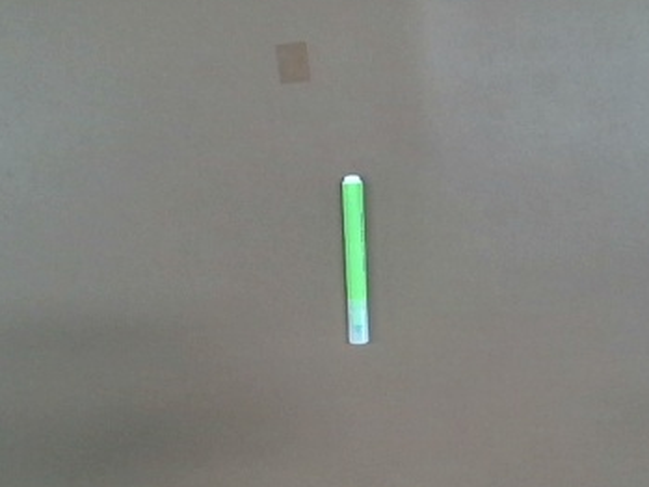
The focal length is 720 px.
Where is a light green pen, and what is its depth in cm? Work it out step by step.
Pixel: (354, 186)
Endpoints: (352, 175), (358, 342)
Apparent size = √((358 - 352)² + (342 - 175)²) = 167 px
Actual size ≈ 13.3 cm
Distance = focal length × actual size / apparent size = 720 × 13.3 / 167 = 57.3 cm
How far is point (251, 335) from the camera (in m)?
0.578
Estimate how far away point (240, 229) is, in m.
0.568
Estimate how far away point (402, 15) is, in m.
0.553
